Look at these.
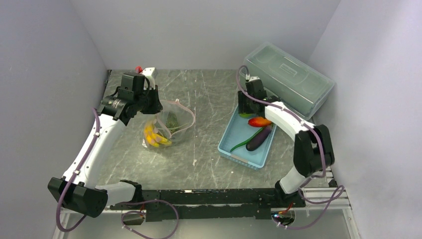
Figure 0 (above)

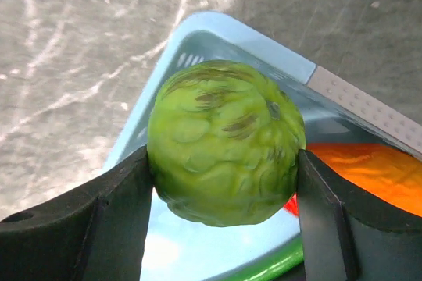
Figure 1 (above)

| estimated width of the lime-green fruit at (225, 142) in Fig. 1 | 59 mm |
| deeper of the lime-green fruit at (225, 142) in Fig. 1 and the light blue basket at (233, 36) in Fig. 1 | the light blue basket |
